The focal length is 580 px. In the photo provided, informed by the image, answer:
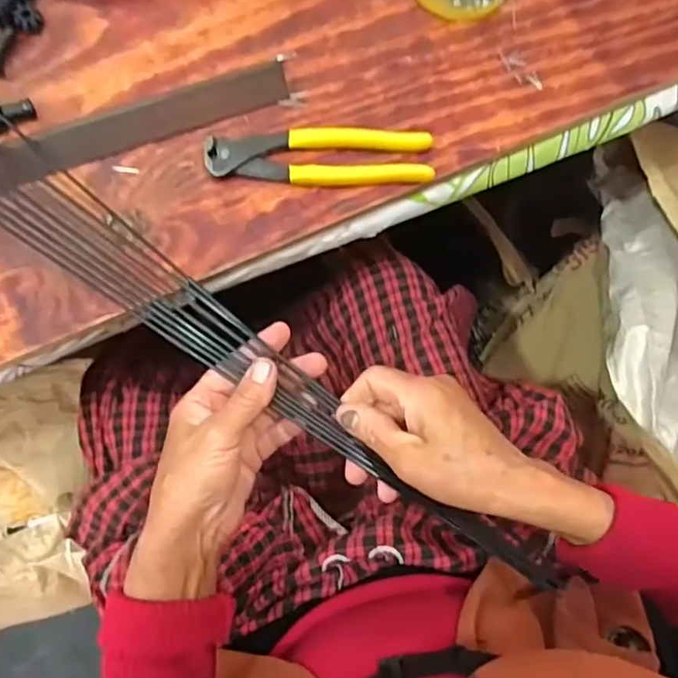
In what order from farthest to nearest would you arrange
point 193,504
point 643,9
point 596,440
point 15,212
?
1. point 596,440
2. point 643,9
3. point 15,212
4. point 193,504

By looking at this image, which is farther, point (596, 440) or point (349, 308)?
point (596, 440)

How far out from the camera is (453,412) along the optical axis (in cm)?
34.7

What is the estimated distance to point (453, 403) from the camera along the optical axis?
0.35 metres

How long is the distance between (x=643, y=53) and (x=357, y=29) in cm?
23.1

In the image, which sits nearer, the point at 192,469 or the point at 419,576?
the point at 192,469

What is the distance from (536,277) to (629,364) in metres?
0.48

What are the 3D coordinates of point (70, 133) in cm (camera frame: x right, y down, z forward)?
(-19.0, -14.5, 43.3)

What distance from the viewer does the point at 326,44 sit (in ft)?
1.53

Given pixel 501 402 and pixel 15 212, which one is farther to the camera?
pixel 501 402

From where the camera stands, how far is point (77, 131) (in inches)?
17.05

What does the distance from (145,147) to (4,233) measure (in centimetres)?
11.7

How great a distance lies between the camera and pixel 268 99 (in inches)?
17.84

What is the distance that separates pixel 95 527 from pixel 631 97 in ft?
2.02

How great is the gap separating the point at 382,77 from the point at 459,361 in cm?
26.1

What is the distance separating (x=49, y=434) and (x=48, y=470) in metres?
0.05

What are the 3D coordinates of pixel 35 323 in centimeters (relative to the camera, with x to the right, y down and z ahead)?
(-21.3, -0.9, 42.0)

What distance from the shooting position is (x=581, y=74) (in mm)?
465

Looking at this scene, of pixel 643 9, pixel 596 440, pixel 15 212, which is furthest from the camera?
pixel 596 440

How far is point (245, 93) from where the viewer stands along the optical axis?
1.475ft

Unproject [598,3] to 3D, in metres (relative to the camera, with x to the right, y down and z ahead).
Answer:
(0.211, -0.270, 0.478)

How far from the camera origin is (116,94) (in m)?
0.46

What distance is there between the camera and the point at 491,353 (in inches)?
41.59
